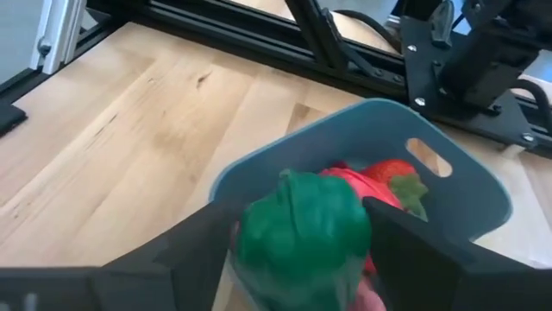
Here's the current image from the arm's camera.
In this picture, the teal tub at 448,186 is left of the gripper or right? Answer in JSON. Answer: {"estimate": "right"}
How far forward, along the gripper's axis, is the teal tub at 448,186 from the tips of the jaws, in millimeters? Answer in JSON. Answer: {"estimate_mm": 68}
